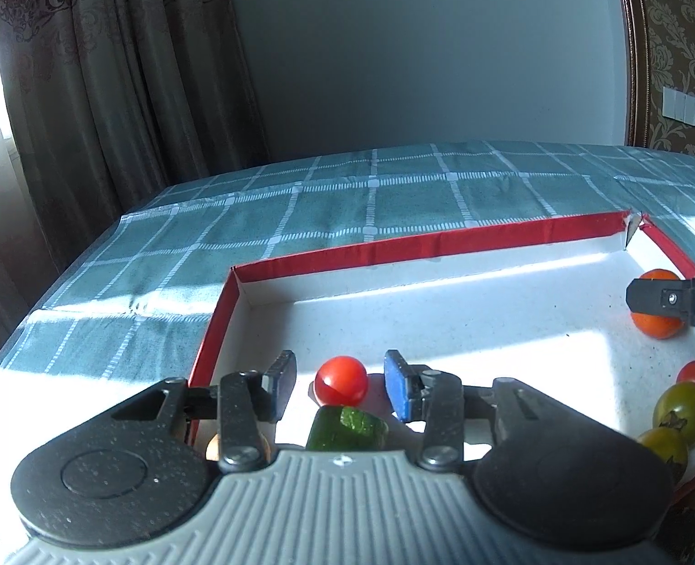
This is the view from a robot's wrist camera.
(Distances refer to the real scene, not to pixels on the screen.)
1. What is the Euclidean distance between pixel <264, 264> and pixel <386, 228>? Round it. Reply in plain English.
Straight line: 13cm.
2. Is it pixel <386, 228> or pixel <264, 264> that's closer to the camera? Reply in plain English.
That would be pixel <264, 264>.
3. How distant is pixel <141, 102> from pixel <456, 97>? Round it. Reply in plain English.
They're about 89cm apart.
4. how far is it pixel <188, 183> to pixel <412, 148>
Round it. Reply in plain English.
38cm or so.
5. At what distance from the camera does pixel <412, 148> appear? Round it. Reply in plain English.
I'd say 48cm.
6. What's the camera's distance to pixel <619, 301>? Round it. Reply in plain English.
18cm, roughly.
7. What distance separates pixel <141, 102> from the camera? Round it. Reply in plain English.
I'd say 66cm.
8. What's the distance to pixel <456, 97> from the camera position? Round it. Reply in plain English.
88cm, roughly.
